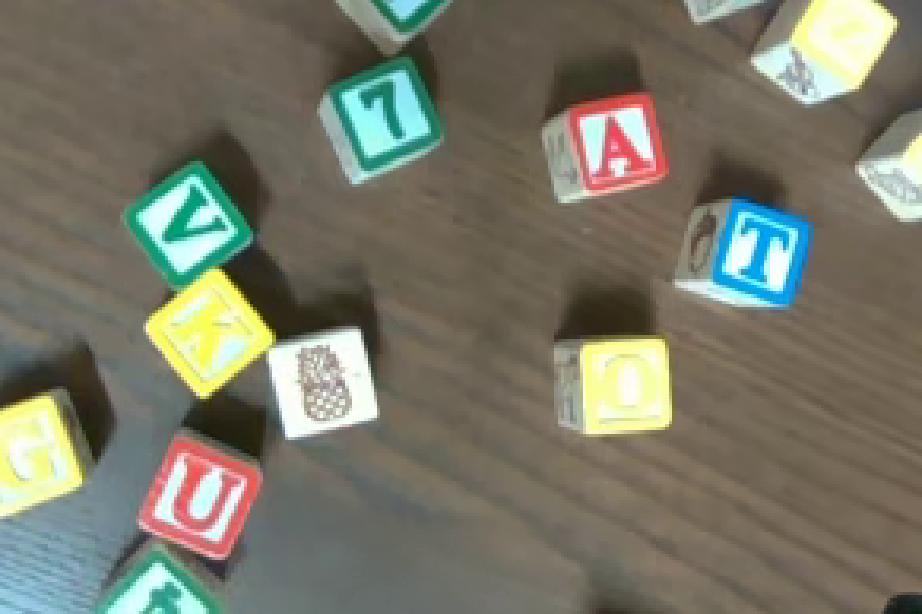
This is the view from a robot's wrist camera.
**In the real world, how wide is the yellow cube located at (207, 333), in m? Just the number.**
0.031

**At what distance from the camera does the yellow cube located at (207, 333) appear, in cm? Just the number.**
32.0

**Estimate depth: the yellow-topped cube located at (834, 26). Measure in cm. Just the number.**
35.0

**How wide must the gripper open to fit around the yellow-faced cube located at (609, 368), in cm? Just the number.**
3.7

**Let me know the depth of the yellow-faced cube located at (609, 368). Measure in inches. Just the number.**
13.3

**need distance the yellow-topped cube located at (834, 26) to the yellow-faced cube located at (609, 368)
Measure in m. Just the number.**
0.142

